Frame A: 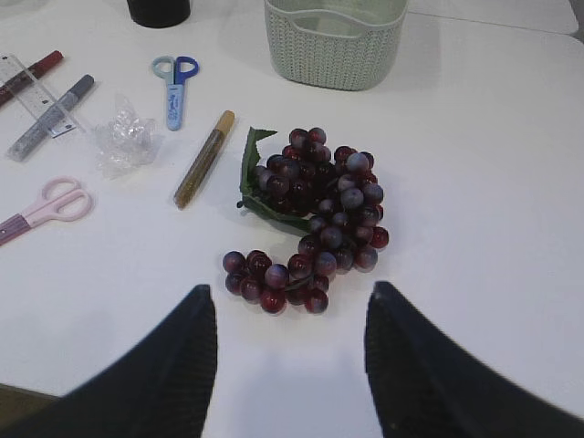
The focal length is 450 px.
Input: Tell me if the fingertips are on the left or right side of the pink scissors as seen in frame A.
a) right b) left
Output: a)
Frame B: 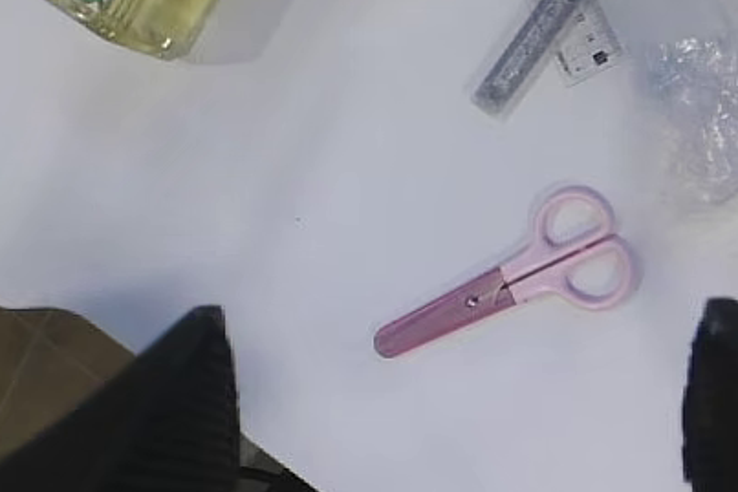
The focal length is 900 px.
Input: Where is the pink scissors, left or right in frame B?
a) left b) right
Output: b)
